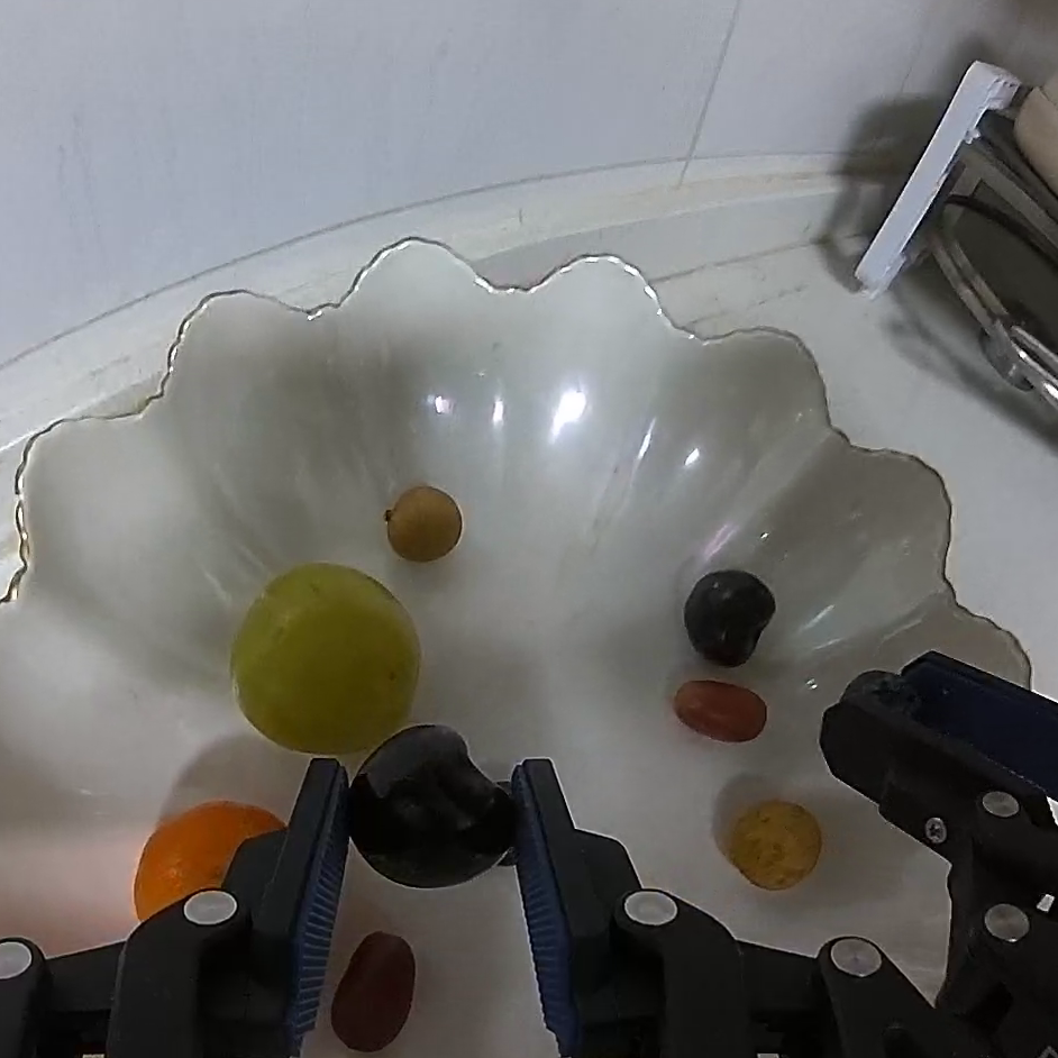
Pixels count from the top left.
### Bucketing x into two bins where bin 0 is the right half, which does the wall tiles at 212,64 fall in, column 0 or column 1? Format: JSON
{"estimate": "column 1"}

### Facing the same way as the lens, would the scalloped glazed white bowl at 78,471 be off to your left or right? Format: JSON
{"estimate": "left"}

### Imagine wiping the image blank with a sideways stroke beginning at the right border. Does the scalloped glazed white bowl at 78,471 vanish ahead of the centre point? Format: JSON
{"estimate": "no"}

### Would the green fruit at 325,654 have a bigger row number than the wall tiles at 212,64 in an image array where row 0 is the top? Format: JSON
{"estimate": "yes"}

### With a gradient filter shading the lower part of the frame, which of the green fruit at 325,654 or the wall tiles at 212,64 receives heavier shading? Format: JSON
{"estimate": "the green fruit"}

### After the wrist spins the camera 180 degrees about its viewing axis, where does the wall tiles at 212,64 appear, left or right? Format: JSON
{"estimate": "right"}

